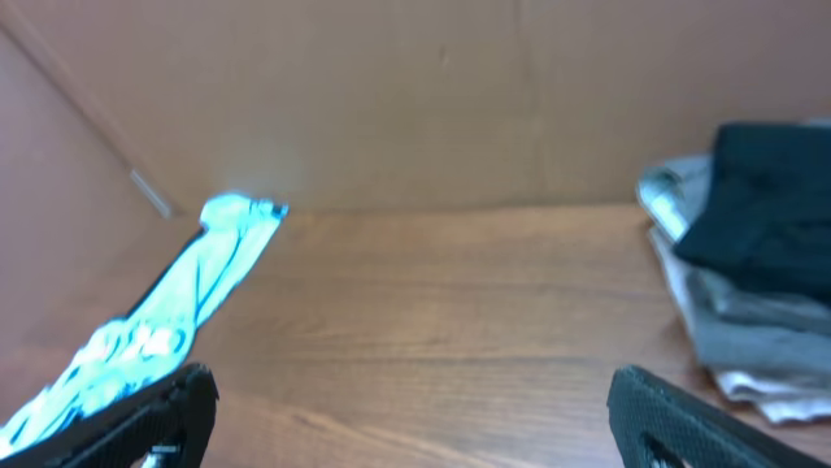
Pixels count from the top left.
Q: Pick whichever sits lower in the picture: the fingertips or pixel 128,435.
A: pixel 128,435
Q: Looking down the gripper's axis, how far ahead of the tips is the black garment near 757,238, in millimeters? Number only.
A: 239
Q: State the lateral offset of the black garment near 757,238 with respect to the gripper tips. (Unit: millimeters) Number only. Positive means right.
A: +281
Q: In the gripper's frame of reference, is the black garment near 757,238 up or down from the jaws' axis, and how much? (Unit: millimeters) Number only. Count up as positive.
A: -75
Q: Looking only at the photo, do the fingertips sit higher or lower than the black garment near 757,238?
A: lower
